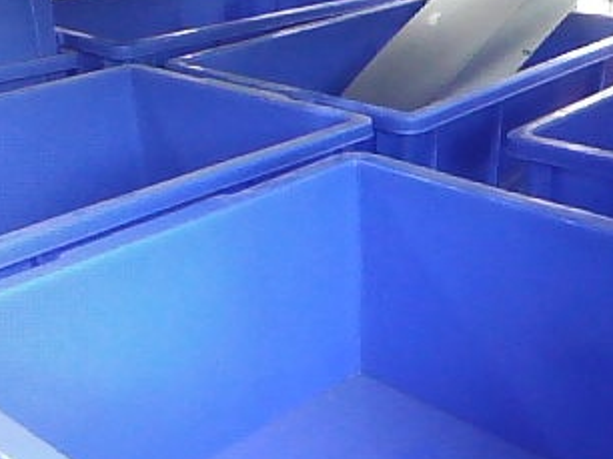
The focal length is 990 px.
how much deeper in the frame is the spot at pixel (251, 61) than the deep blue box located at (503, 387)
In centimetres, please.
about 41.6 cm
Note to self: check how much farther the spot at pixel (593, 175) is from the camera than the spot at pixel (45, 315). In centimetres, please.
about 15.5 cm
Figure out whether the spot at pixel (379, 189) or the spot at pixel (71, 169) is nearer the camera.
the spot at pixel (379, 189)
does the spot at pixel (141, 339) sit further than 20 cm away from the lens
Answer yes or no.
yes
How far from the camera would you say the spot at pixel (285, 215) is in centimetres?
about 64.0 cm
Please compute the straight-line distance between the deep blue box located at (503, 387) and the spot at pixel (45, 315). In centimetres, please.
about 28.5 cm
